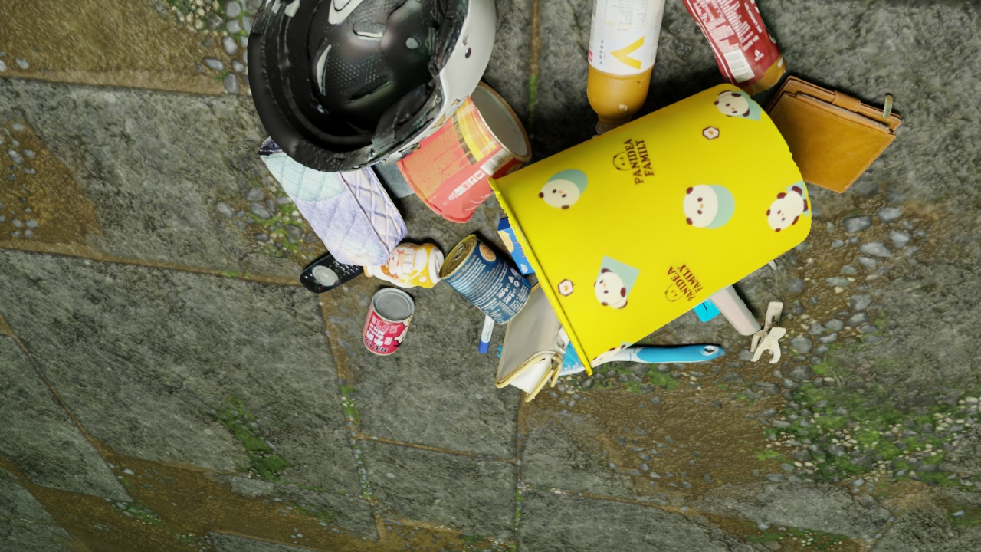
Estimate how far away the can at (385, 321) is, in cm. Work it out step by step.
Edge pixels: (398, 288), (376, 354)
Physical size ≈ 10.7 cm
Size in pixels = √((398 - 376)² + (354 - 288)²) = 70 px
Focal length ≈ 700 px
Distance from the camera = focal length · physical size / size in pixels = 700 · 10.7 / 70 = 107.0 cm
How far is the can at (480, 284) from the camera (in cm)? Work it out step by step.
Edge pixels: (451, 250), (521, 309)
Physical size ≈ 12.6 cm
Size in pixels = √((521 - 451)² + (309 - 250)²) = 92 px
Distance from the camera = focal length · physical size / size in pixels = 700 · 12.6 / 92 = 95.9 cm
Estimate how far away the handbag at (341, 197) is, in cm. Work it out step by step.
Edge pixels: (270, 138), (364, 266)
Physical size ≈ 20.5 cm
Size in pixels = √((364 - 270)² + (266 - 138)²) = 159 px
Distance from the camera = focal length · physical size / size in pixels = 700 · 20.5 / 159 = 90.3 cm
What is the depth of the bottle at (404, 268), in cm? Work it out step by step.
Edge pixels: (364, 267), (440, 269)
Physical size ≈ 10.7 cm
Size in pixels = √((440 - 364)² + (269 - 267)²) = 76 px
Distance from the camera = focal length · physical size / size in pixels = 700 · 10.7 / 76 = 98.6 cm
